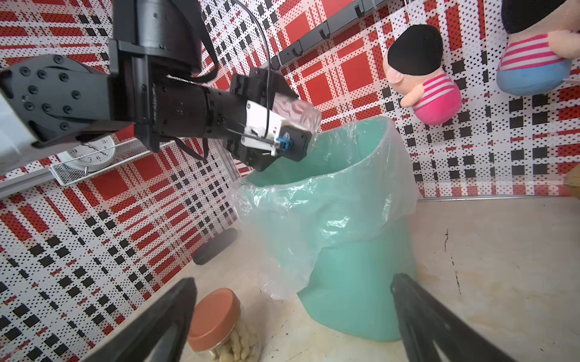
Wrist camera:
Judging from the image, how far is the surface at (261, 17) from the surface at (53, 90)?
Roughly 56.2 centimetres.
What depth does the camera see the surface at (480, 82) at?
Roughly 41.0 centimetres.
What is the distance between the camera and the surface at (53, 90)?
Roughly 16.0 centimetres.
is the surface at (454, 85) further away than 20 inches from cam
No.
